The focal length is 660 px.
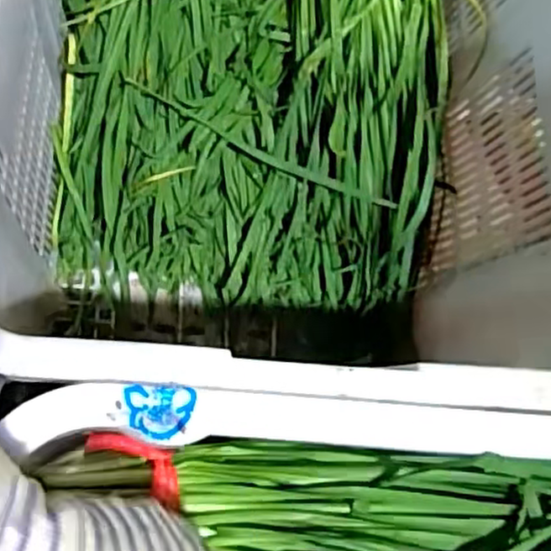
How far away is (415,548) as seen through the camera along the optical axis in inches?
16.23

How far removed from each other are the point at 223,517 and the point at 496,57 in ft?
1.527

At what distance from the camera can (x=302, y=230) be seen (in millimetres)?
710

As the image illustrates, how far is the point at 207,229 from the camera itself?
0.696 m

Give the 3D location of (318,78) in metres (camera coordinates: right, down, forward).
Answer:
(0.038, -0.196, 0.659)

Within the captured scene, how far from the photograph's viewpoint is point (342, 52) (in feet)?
2.140

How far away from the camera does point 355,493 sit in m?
0.407

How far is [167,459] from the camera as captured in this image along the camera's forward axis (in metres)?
0.407

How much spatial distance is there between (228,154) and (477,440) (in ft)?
1.253

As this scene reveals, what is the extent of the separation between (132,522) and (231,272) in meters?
0.428

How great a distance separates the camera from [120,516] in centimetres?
28.7

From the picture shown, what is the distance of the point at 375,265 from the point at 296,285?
83 millimetres

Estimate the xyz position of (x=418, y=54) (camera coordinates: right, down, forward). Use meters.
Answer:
(0.133, -0.218, 0.665)

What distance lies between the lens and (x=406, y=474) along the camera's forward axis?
1.359ft

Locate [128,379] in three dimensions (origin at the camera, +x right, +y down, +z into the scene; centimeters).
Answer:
(-8.3, 5.6, 36.4)

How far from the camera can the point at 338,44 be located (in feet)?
2.129

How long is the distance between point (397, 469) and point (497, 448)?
0.056 meters

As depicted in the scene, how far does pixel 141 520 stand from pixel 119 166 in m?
0.424
